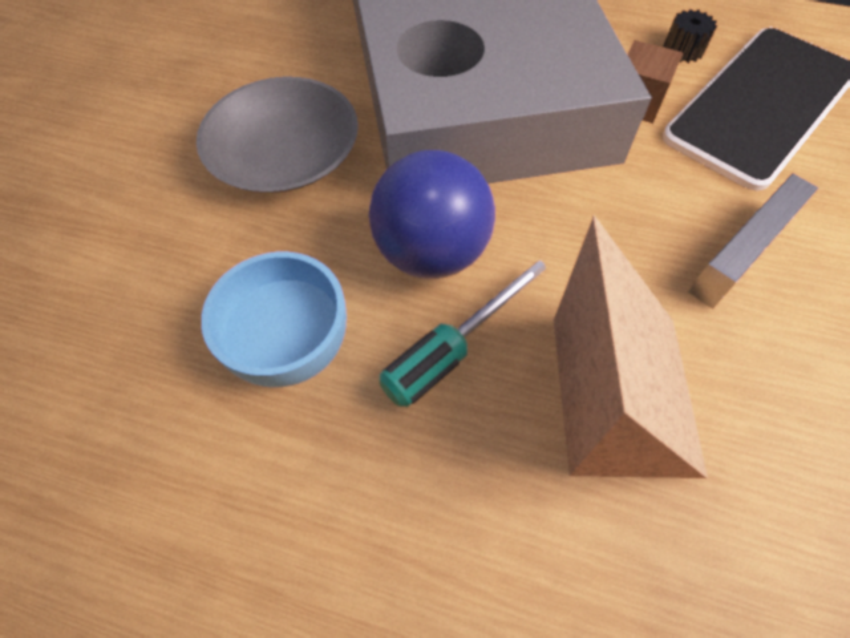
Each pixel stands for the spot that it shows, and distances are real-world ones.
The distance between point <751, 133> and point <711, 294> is 13 centimeters.
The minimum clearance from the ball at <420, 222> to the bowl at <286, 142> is 4 centimeters.
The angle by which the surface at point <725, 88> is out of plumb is 90 deg.
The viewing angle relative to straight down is 29 deg.
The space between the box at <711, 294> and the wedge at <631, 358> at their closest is 2 centimeters.
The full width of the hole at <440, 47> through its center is 5 centimeters.
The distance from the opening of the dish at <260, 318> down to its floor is 2 centimeters.
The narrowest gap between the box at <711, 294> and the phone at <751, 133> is 1 centimeter.
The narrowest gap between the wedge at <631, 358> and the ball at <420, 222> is 5 centimeters.
